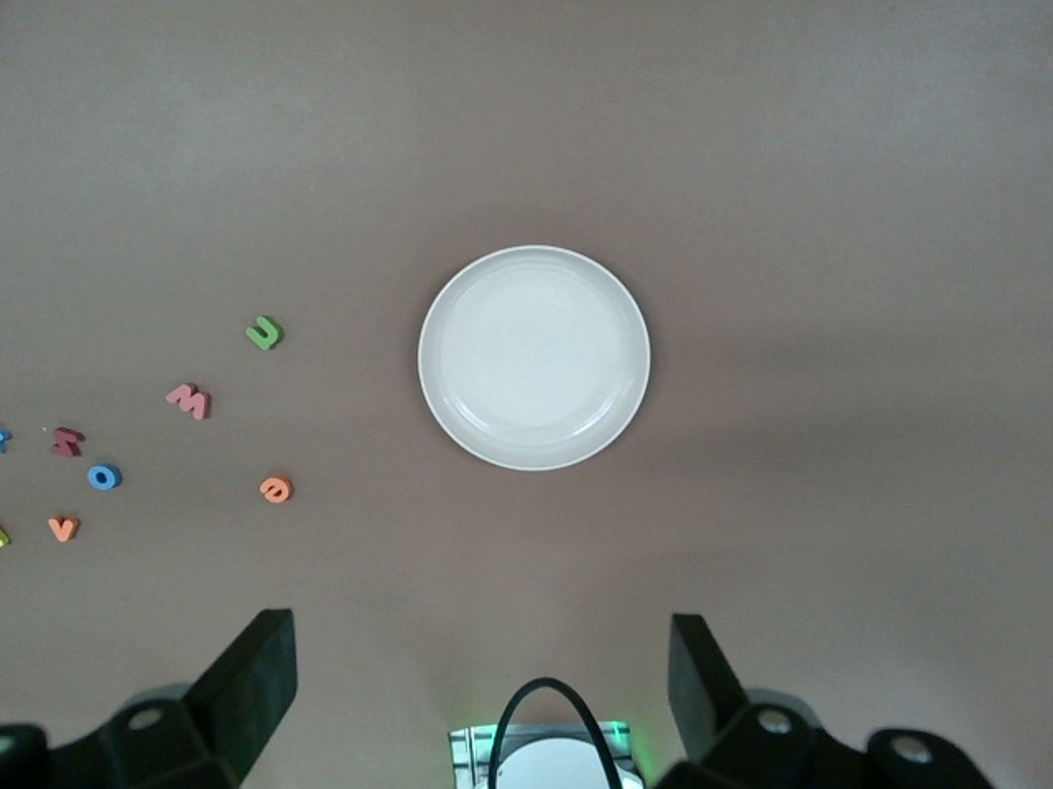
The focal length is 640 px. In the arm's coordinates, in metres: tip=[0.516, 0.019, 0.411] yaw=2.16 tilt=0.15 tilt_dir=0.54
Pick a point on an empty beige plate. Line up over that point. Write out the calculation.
Empty beige plate: pixel (535, 355)
Spot straight below the gripper: (515, 341)
Offset right in the image ≈ 0.018 m
Offset up in the image ≈ -0.013 m
Image right, in the arm's axes = (cos(yaw), sin(yaw)) = (cos(2.16), sin(2.16)) = (-0.556, 0.831)
Image up, in the arm's axes = (-sin(yaw), cos(yaw)) = (-0.831, -0.556)
Move = offset right × image right + offset up × image up = 0.018 × (-0.556, 0.831) + (-0.013) × (-0.831, -0.556) = (0.001, 0.022) m
Goal = tip + move = (0.516, 0.019) + (0.001, 0.022) = (0.517, 0.041) m
Length of the move = √(0.001² + 0.022²) = 0.022 m
Lined up before the move (within 0.02 m)? 0.022 ≥ 0.02, so no
